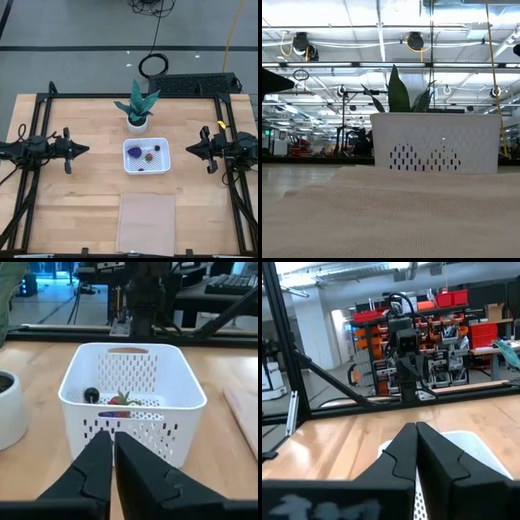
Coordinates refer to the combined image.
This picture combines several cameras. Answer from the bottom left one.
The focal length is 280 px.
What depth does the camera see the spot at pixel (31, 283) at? 4385 millimetres.
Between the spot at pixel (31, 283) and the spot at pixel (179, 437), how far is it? 4772 millimetres.
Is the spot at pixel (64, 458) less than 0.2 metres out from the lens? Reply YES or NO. NO.
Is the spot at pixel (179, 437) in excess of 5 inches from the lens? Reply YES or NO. YES.
